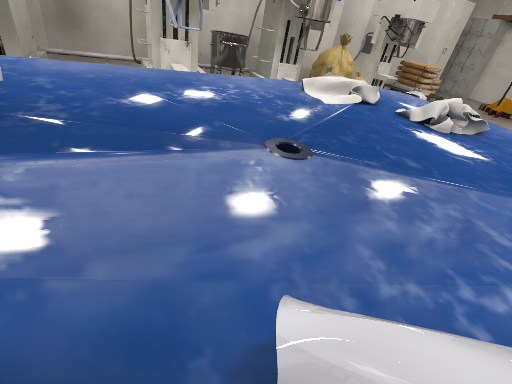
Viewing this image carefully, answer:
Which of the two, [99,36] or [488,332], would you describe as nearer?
[488,332]

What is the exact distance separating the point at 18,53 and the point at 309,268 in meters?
4.086

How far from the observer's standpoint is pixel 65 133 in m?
0.319

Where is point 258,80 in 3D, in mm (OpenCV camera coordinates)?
(7, -325, 785)

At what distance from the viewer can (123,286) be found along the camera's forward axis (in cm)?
16.4

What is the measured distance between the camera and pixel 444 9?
598.1 cm

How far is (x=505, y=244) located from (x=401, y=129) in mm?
365

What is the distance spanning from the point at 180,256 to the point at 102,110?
0.318 metres

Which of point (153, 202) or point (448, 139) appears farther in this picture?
point (448, 139)

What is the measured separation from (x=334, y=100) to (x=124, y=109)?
1.644ft

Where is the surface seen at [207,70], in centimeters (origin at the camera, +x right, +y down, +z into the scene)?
(-89.6, -224.4, 497.1)

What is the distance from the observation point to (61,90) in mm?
444

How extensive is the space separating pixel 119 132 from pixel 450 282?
1.254ft

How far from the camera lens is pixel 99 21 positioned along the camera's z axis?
4137 millimetres

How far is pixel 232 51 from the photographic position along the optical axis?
158.37 inches

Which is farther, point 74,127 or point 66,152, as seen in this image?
point 74,127

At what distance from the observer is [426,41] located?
6394mm

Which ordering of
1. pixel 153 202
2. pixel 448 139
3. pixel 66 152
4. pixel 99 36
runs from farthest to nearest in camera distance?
pixel 99 36
pixel 448 139
pixel 66 152
pixel 153 202

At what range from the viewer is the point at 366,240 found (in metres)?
0.238

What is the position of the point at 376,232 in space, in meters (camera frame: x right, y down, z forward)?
(0.112, 0.038, 0.251)

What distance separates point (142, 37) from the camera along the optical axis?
446.2cm

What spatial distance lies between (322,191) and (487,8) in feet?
31.836

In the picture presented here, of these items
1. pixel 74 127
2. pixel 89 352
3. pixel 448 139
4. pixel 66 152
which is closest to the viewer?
pixel 89 352
